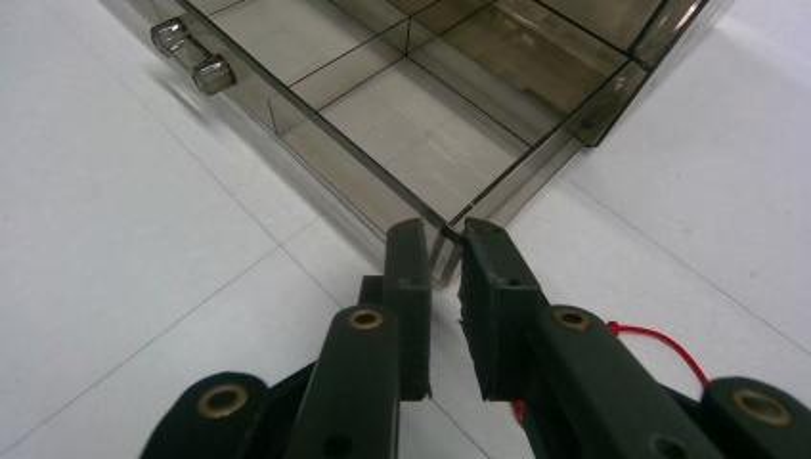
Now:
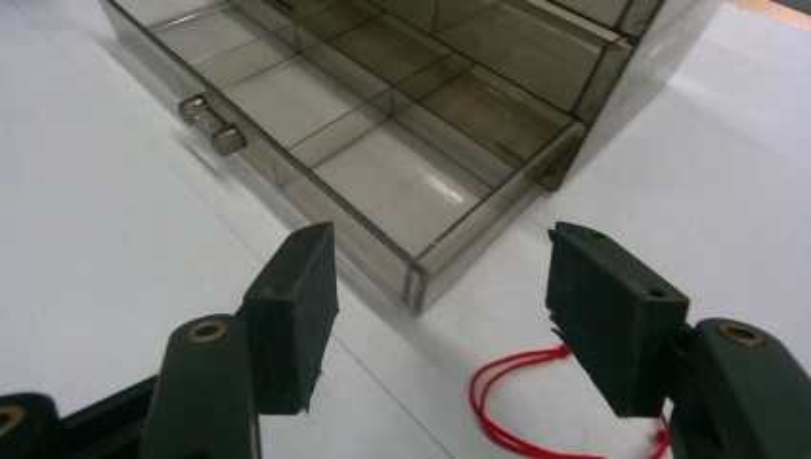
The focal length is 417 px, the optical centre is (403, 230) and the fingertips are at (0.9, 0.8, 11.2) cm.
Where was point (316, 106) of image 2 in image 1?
[317, 39]
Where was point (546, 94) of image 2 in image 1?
[598, 29]
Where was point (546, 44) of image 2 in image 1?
out of view
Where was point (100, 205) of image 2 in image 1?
[59, 152]
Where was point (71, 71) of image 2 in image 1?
out of view
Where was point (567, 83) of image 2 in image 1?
[627, 16]
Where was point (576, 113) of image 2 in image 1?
[635, 52]
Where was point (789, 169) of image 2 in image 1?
out of view
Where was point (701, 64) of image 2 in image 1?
[752, 6]
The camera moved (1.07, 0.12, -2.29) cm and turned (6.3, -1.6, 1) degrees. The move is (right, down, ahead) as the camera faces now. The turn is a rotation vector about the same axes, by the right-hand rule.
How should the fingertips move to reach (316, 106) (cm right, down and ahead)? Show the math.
In image 1: (317, 39)
Lens distortion: small
With the camera's turn undone = (317, 39) rotated by (-6.3, 1.6, -1) degrees = (330, 94)
Disparity in x = 330 − 316 = 14 px
Pixels from centre = 330 − 403 = -73 px
Depth = (focal length × move right − pixels from centre × move ahead) ÷ disparity = (417 × 1.07 − (-73) × (-2.29)) ÷ 14 = (446.19 − 167.17) ÷ 14 = 279.02 ÷ 14 = 19.9 cm
Right of the camera = (x − centre x) × depth ÷ focal length = (316 − 403) × 19.9 ÷ 417 = -4.2 cm
Down from the camera = (y − centre y) × depth ÷ focal length = (106 − 230) × 19.9 ÷ 417 = -5.9 cm
Offset = (right, down, depth) − fingertips = (-4.2, -5.9, 19.9) − (0.9, 0.8, 11.2) = (-5.1, -6.7, 8.7) cm
Between the fingers? no
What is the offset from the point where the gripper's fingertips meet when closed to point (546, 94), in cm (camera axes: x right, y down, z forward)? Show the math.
In image 1: (598, 29)
Lens distortion: small
With the camera's turn undone = (598, 29) rotated by (-6.3, 1.6, -1) degrees = (600, 77)
Disparity in x = 600 − 546 = 54 px
Pixels from centre = 600 − 403 = 197 px
Depth = (focal length × move right − pixels from centre × move ahead) ÷ disparity = (417 × 1.07 − 197 × (-2.29)) ÷ 54 = (446.19 − (-451.13)) ÷ 54 = 897.32 ÷ 54 = 16.6 cm
Right of the camera = (x − centre x) × depth ÷ focal length = (546 − 403) × 16.6 ÷ 417 = 5.7 cm
Down from the camera = (y − centre y) × depth ÷ focal length = (94 − 230) × 16.6 ÷ 417 = -5.4 cm
Offset = (right, down, depth) − fingertips = (5.7, -5.4, 16.6) − (0.9, 0.8, 11.2) = (4.8, -6.2, 5.4) cm
Between the fingers? no
